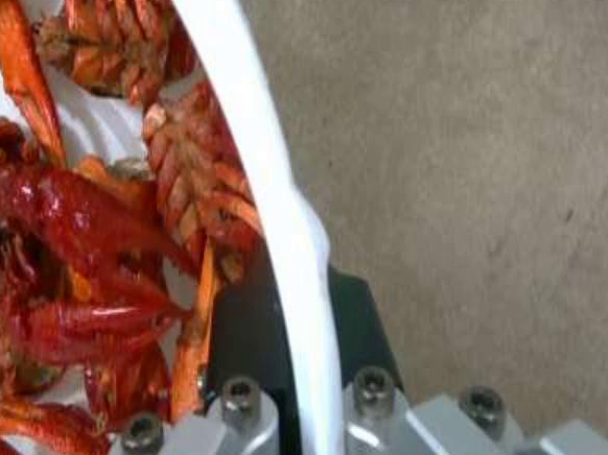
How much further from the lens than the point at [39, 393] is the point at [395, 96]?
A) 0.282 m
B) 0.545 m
B) 0.545 m
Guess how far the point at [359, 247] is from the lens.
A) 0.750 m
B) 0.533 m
A) 0.750 m
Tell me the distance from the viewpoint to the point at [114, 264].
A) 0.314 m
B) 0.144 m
B) 0.144 m
